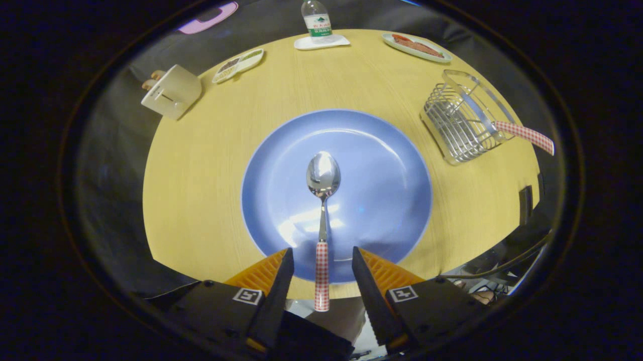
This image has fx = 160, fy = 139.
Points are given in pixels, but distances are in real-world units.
<question>From point (240, 265), how far is point (280, 83)?</question>
<answer>roughly 33.9 cm</answer>
<question>Distance to point (280, 83) exceeds distance to point (278, 161) by how much?</question>
<answer>roughly 4.7 cm</answer>
<question>Is point (241, 291) out past 4.4 cm from the camera?</question>
<answer>yes</answer>
<question>Which of the two, point (394, 280) or point (240, 265), is further from the camera?</question>
<answer>point (240, 265)</answer>
<question>Need the camera-distance difference: point (239, 182) minus point (456, 205).</question>
<answer>roughly 4.5 cm</answer>
